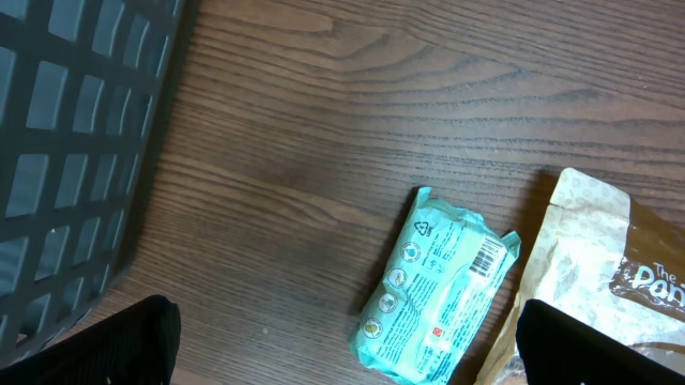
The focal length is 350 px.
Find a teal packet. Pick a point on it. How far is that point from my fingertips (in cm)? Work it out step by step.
Where the fingertips would meet: pixel (340, 316), depth ≈ 9.5 cm
Teal packet: pixel (451, 262), depth ≈ 22.6 cm
Ahead = object depth - fingertip depth = 22.6 - 9.5 = 13.1 cm
Right of the fingertips ≈ 7.1 cm
Down from the fingertips ≈ 1.1 cm
Distance = sqrt(ahead^2 + right^2 + down^2) = sqrt(13.1^2 + 7.1^2 + 1.1^2) = 14.9 cm
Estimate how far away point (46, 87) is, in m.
0.130
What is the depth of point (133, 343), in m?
0.079
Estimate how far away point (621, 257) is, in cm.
19.5
